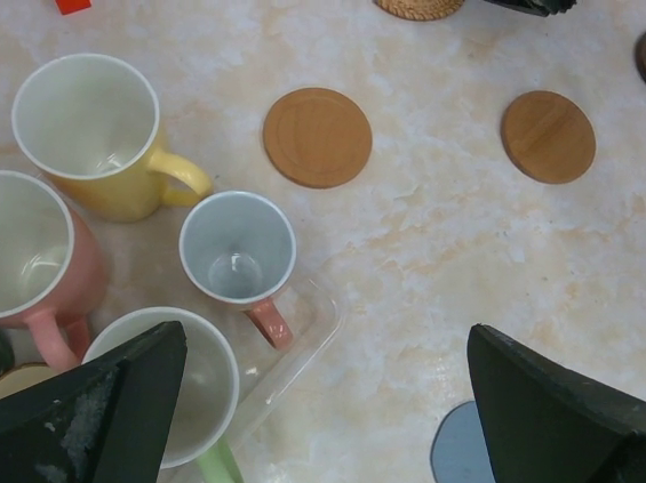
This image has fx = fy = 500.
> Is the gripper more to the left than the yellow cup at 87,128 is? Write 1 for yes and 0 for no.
0
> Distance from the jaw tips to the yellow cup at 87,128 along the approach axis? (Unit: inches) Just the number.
8.4
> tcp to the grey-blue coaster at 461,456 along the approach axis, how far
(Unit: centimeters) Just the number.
5.2
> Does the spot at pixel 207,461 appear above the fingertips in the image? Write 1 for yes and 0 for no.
0
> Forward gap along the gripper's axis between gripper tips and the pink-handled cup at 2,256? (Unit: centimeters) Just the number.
13.7
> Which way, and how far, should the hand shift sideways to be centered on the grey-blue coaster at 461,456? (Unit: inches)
right: 4.1
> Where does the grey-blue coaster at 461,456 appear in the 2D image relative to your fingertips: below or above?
below
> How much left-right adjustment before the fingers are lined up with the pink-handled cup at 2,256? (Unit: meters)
left: 0.212
